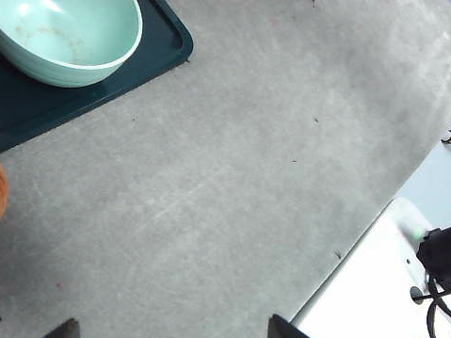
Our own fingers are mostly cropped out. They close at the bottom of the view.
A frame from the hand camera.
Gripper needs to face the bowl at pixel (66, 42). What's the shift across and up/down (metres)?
Left 0.096 meters / up 0.090 meters.

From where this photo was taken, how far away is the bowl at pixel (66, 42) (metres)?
0.371 meters.

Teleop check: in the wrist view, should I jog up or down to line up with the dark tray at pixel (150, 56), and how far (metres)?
Up 0.079 meters.

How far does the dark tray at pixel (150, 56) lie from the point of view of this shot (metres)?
0.407 meters.

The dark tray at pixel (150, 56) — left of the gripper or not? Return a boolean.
True

